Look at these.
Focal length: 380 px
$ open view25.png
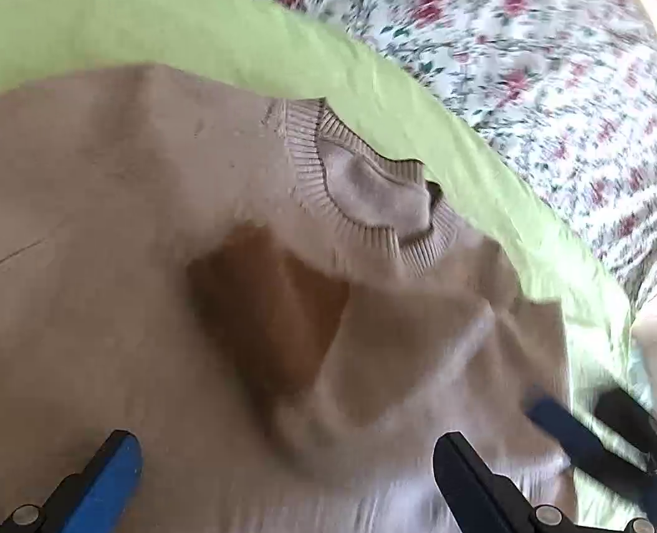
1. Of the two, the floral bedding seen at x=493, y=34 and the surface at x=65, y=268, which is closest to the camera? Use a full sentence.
In the depth comparison of the floral bedding seen at x=493, y=34 and the surface at x=65, y=268, the closer one is the surface at x=65, y=268.
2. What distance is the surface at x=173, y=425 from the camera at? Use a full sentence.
The distance from the camera to the surface at x=173, y=425 is 11.9 centimeters.
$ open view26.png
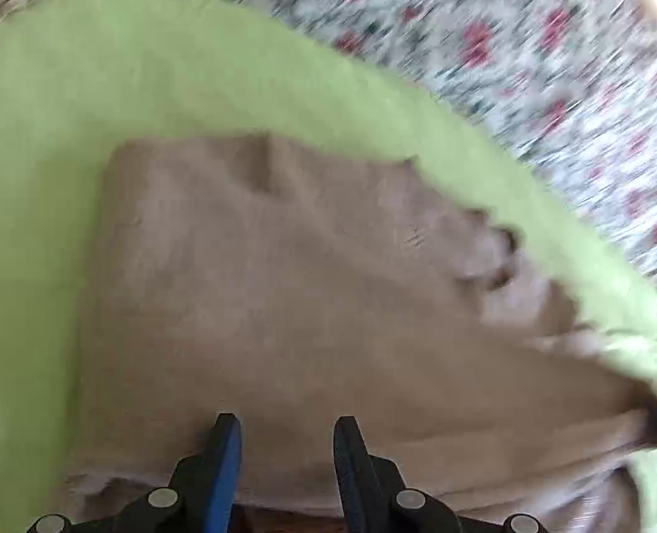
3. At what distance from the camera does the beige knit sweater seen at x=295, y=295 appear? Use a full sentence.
The camera sees the beige knit sweater seen at x=295, y=295 at a depth of 19.2 centimeters.
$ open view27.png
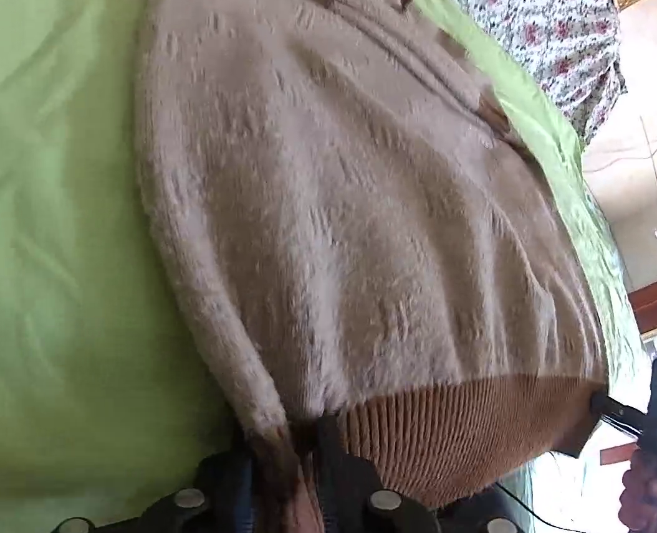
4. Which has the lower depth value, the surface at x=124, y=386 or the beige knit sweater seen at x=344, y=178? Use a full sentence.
Out of the surface at x=124, y=386 and the beige knit sweater seen at x=344, y=178, closest to the camera is the surface at x=124, y=386.
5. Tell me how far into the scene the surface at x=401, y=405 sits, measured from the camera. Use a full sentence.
From the viewpoint of this photo, the surface at x=401, y=405 is 14.9 centimeters away.
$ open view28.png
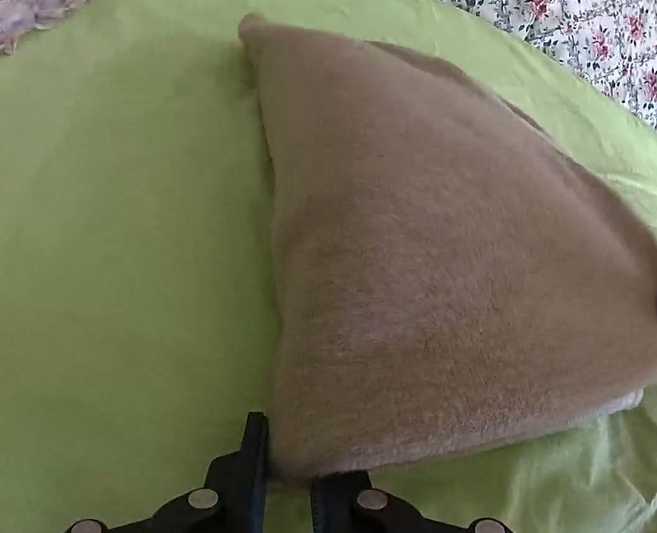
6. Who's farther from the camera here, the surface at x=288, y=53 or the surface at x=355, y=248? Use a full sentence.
Checking the surface at x=288, y=53 against the surface at x=355, y=248, the farther from the camera turns out to be the surface at x=288, y=53.
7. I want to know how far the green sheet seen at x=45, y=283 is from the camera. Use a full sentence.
Along the camera's viewing axis, the green sheet seen at x=45, y=283 is 13.1 centimeters out.
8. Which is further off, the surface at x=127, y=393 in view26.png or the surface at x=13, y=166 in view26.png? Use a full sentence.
Between the surface at x=127, y=393 in view26.png and the surface at x=13, y=166 in view26.png, the one lying at greater depth is the surface at x=13, y=166 in view26.png.
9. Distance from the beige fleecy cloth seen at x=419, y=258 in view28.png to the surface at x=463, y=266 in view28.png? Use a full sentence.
The beige fleecy cloth seen at x=419, y=258 in view28.png lies at a distance from the surface at x=463, y=266 in view28.png of about 1.8 centimeters.
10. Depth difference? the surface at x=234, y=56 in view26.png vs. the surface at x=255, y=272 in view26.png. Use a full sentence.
The camera's distance to the surface at x=234, y=56 in view26.png is greater than its distance to the surface at x=255, y=272 in view26.png by 9.7 centimeters.
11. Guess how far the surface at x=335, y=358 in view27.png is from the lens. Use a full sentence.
Seen from the camera, the surface at x=335, y=358 in view27.png lies at a depth of 13.9 centimeters.
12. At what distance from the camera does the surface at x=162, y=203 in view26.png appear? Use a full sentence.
Along the camera's viewing axis, the surface at x=162, y=203 in view26.png is 18.0 centimeters out.
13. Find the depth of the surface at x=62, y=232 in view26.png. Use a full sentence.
The depth of the surface at x=62, y=232 in view26.png is 15.9 centimeters.
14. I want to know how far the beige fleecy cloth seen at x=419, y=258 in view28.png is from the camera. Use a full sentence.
From the look of it, the beige fleecy cloth seen at x=419, y=258 in view28.png is 12.6 centimeters from the camera.
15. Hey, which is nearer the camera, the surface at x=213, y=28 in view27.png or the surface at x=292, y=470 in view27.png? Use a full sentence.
Weighing the surface at x=213, y=28 in view27.png against the surface at x=292, y=470 in view27.png for camera distance, the nearer is the surface at x=292, y=470 in view27.png.
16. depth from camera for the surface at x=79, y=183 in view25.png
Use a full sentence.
The distance between the lens and the surface at x=79, y=183 in view25.png is 14.0 centimeters.
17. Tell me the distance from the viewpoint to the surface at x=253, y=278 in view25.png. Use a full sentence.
Seen from the camera, the surface at x=253, y=278 in view25.png lies at a depth of 15.7 centimeters.
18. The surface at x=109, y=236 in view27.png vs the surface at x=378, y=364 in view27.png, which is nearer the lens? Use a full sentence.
Out of the surface at x=109, y=236 in view27.png and the surface at x=378, y=364 in view27.png, closest to the camera is the surface at x=109, y=236 in view27.png.
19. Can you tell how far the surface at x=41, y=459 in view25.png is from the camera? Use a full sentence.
The surface at x=41, y=459 in view25.png sits 8.4 centimeters from the camera.
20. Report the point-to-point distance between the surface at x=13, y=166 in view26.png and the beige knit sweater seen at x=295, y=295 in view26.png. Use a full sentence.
A straight line from the surface at x=13, y=166 in view26.png to the beige knit sweater seen at x=295, y=295 in view26.png would be 17.8 centimeters long.
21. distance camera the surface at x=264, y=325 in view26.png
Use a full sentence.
Measured from the camera, the surface at x=264, y=325 in view26.png is 16.9 centimeters away.
